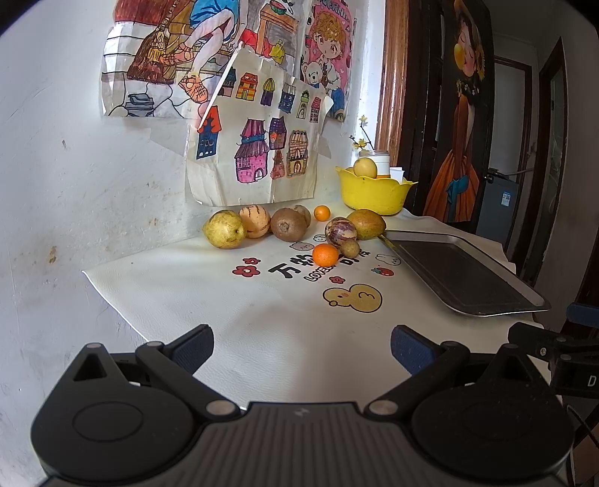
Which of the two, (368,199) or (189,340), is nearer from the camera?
(189,340)

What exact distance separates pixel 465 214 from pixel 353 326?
4.599 ft

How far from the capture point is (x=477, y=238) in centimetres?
63.4

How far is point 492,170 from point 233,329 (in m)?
2.268

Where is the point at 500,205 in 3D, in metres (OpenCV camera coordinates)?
(1.456, -0.402, 1.621)

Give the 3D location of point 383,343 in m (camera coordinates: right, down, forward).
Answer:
(0.069, 0.070, 0.220)

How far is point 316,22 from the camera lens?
1.487ft

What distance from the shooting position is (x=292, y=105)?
49.3cm

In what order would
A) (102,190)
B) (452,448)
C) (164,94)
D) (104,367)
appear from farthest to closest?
(164,94)
(102,190)
(104,367)
(452,448)

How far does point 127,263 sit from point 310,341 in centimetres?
23.4

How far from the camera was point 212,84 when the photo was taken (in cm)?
32.8

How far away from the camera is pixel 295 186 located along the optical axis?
0.582 metres

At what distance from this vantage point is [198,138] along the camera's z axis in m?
0.347

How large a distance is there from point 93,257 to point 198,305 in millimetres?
164

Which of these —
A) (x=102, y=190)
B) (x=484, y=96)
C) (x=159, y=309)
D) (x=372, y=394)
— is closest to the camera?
(x=372, y=394)

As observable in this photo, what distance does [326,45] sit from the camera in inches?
20.25

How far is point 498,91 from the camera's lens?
168.2cm

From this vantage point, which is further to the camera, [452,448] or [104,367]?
[104,367]

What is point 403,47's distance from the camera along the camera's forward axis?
60.7cm

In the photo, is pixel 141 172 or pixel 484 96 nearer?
pixel 141 172

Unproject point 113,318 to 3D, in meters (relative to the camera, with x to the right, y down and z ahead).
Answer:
(-0.249, 0.077, 0.301)

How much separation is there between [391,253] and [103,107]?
1.486 feet

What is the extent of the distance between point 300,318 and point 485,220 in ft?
6.427
